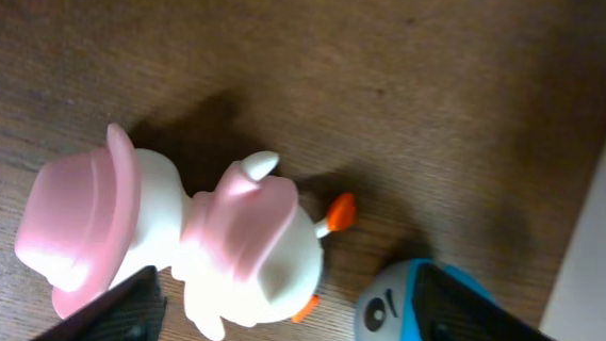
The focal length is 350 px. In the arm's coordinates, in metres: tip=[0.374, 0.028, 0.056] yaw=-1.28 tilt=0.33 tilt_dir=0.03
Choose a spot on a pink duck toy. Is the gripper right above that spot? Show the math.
Pink duck toy: at (114, 222)
Where the gripper would land: (283, 250)
Gap right in the image ≈ -0.053 m
Gap up in the image ≈ 0.013 m
Image right, in the arm's axes = (cos(yaw), sin(yaw)) = (cos(-1.28), sin(-1.28)) = (0.287, -0.958)
Image up, in the arm's axes = (-sin(yaw), cos(yaw)) = (0.958, 0.287)
Move = gap right × image right + gap up × image up = -0.053 × (0.287, -0.958) + 0.013 × (0.958, 0.287) = (-0.003, 0.055) m
Goal = tip + move = (0.374, 0.028) + (-0.003, 0.055) = (0.371, 0.083) m
Distance to move = √((-0.003)² + 0.055²) = 0.055 m
Lined up (within 0.02 m)? 0.055 ≥ 0.02, so no
